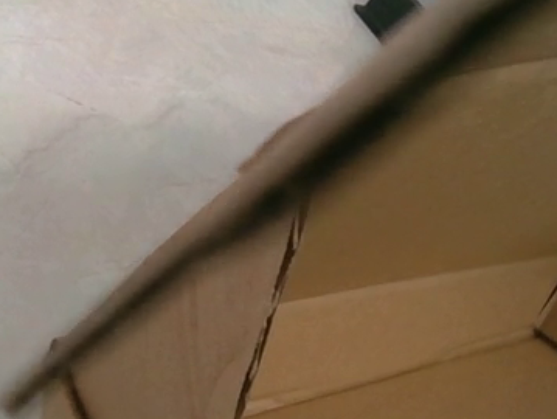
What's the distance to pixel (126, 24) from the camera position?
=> 410 millimeters, roughly.
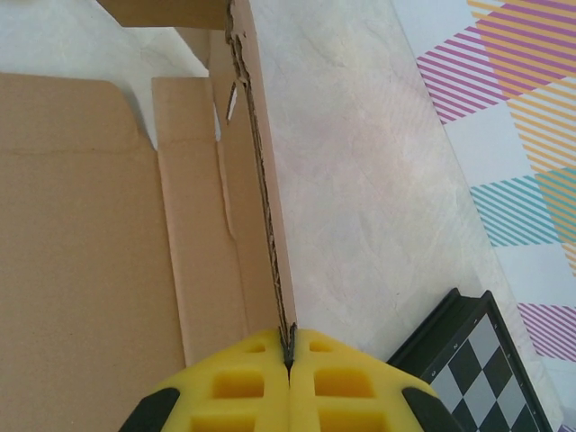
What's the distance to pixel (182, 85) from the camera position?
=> 272 millimeters, roughly.
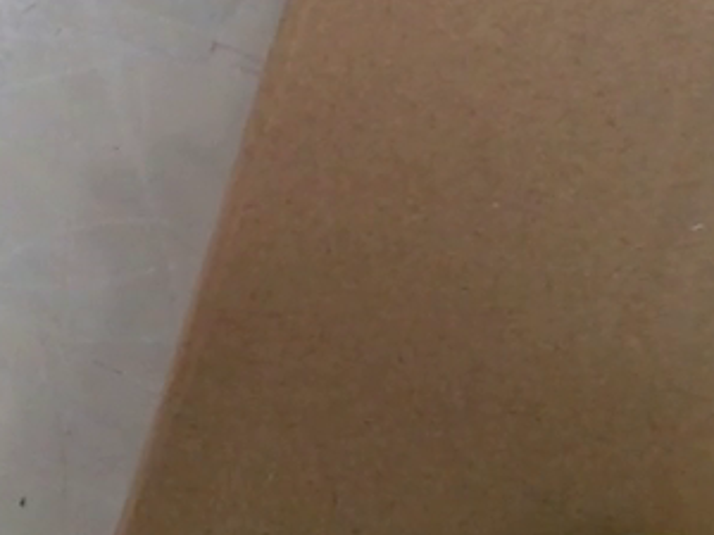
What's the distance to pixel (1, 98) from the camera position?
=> 135 millimeters, roughly.
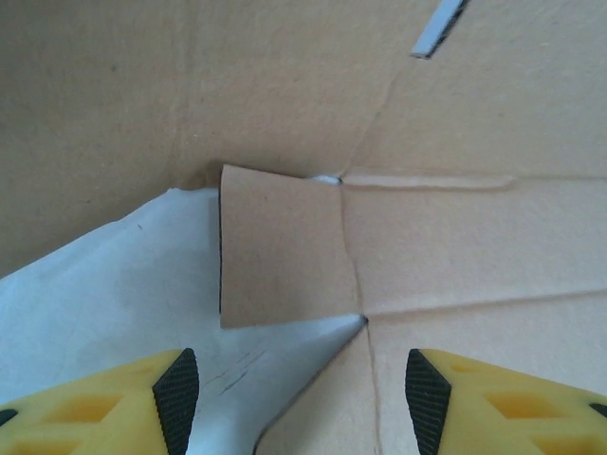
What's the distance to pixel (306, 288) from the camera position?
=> 125 millimeters, roughly.
